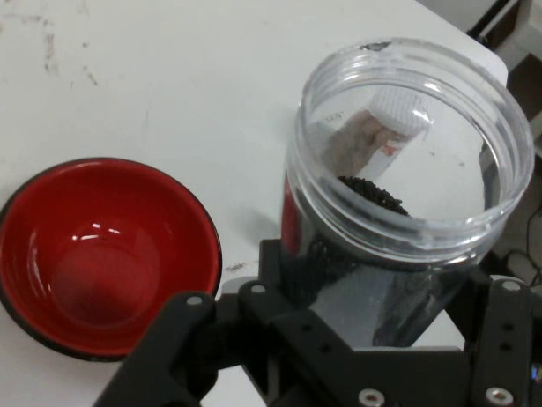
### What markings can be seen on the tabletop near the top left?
Dark smudges and scuffs

### What's the distance from my viewpoint to the white table at (x=186, y=82)? Answer in a sentence.
From the viewpoint of this photo, the white table at (x=186, y=82) is 0.565 m away.

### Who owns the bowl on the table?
I can't tell from the photo who owns the bowl.

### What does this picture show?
A black gripper holds a clear open jar with some dark grainy material in it, next to a red bowl with a dark rim on a white surface.

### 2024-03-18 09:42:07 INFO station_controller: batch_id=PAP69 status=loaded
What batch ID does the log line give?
The batch ID in the log line is PAP69.

